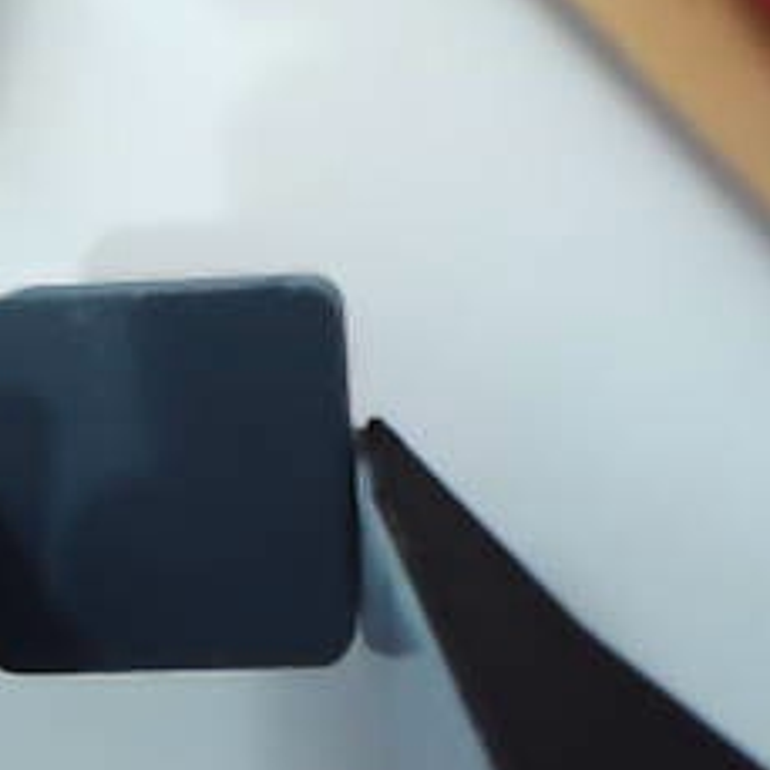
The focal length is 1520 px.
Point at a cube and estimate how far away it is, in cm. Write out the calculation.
Pixel: (163, 472)
Edge pixels: (154, 284), (171, 670)
Size in pixels = sqrt((171 - 154)**2 + (670 - 284)**2) = 386 px
Real size ~ 3.1 cm
Distance from the camera = focal length * real size / size in pixels = 1520 * 3.1 / 386 = 12.2 cm
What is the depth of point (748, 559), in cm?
15.0
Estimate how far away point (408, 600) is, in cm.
9.4
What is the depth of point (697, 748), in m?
0.072
